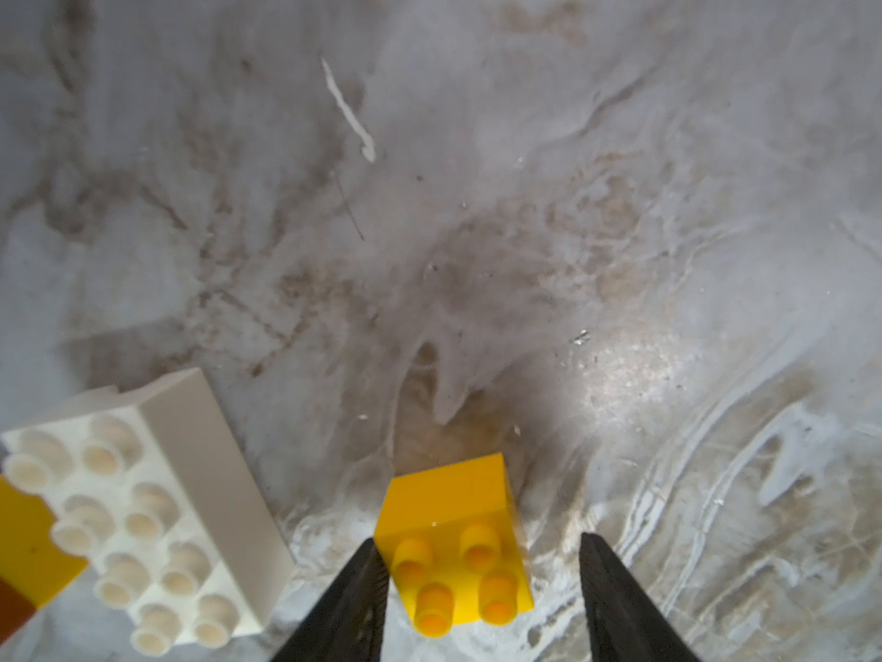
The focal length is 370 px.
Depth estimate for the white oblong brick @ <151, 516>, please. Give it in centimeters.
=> 8.2
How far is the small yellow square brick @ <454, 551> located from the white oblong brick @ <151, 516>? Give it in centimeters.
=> 6.7
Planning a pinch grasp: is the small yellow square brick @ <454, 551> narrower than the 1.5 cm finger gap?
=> No
